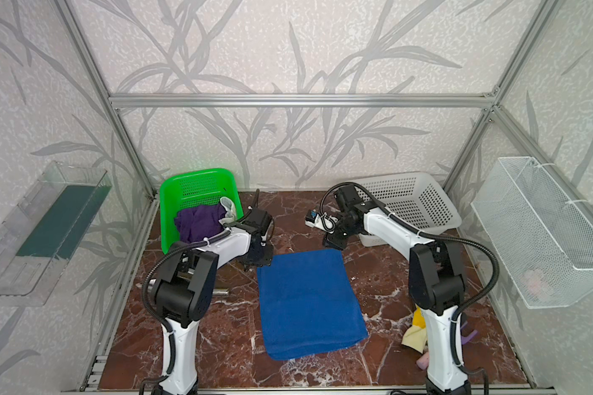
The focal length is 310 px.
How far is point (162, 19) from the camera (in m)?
0.813
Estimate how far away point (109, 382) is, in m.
0.801
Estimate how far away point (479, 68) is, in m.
0.917
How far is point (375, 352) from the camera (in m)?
0.850
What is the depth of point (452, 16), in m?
0.816
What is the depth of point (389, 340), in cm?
86.7
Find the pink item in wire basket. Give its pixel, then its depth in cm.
(532, 281), 74.9 cm
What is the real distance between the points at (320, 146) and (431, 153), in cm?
42.0
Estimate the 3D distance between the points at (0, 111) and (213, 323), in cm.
69.4
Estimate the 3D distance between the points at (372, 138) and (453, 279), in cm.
65.5
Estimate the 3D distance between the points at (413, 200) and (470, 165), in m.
0.232
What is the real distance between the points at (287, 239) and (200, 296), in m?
0.570
